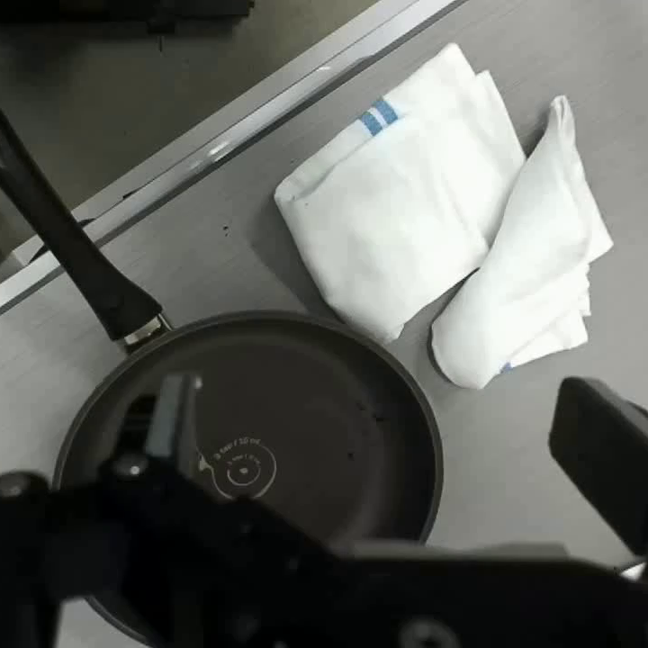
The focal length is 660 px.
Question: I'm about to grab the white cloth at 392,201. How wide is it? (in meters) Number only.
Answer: 0.197

